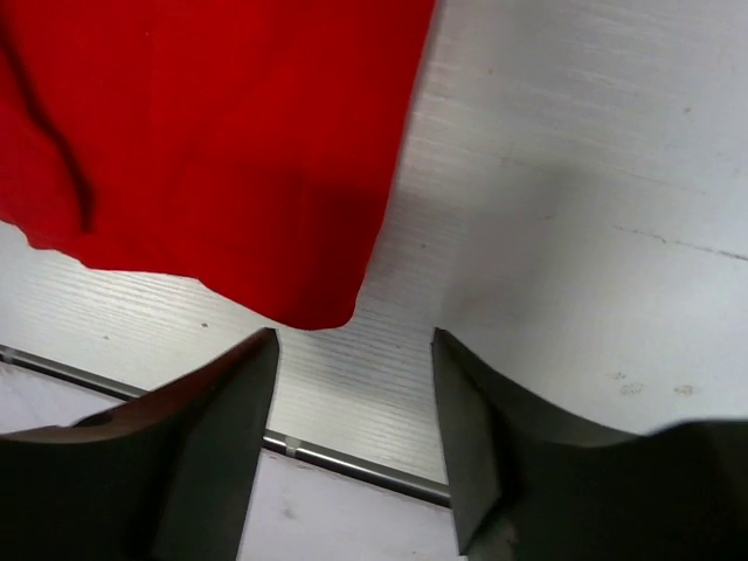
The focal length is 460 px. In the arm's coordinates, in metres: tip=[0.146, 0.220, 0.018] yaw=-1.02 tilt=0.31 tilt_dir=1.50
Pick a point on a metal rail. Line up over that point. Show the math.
Metal rail: at (352, 464)
Where the gripper would land: (362, 319)
Gap right in the picture ≈ -0.006 m
Gap up in the picture ≈ -0.101 m
Picture right, in the arm's axes = (cos(yaw), sin(yaw)) = (cos(-1.02), sin(-1.02)) = (0.523, -0.852)
Picture up, in the arm's axes = (-sin(yaw), cos(yaw)) = (0.852, 0.523)
Move = gap right × picture right + gap up × picture up = -0.006 × (0.523, -0.852) + (-0.101) × (0.852, 0.523) = (-0.089, -0.048) m
New position = tip + move = (0.146, 0.220) + (-0.089, -0.048) = (0.057, 0.172) m
Distance to move = √((-0.089)² + (-0.048)²) = 0.101 m
Lined up before the move (within 0.02 m)? 0.101 ≥ 0.02, so no
